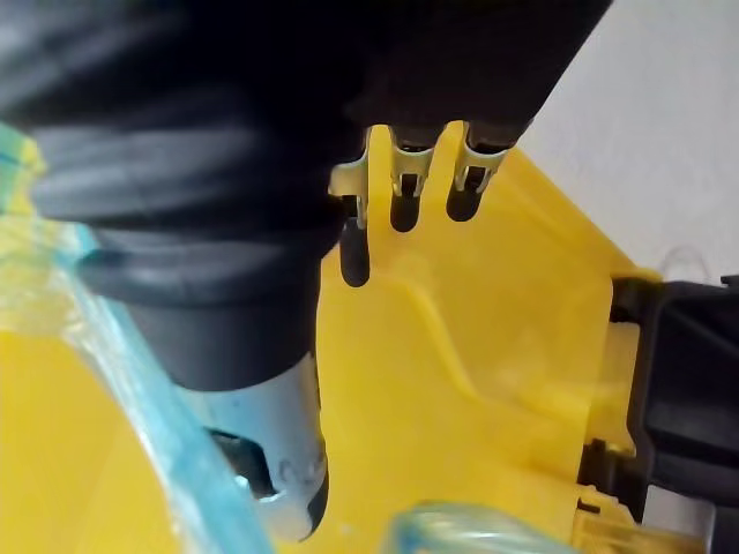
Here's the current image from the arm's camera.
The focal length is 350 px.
distance from camera to pixel (588,446) (inches) = 9
farther from lens, pixel (625,136) or pixel (395,107) = pixel (625,136)
pixel (234,152) depth from viewpoint (inches) = 2
pixel (625,136) → pixel (395,107) length (inches) = 14
distance camera to pixel (168,139) (inches) = 2
pixel (572,38) distance from lens (inches) = 3
estimated depth of pixel (289,426) (inches) = 3
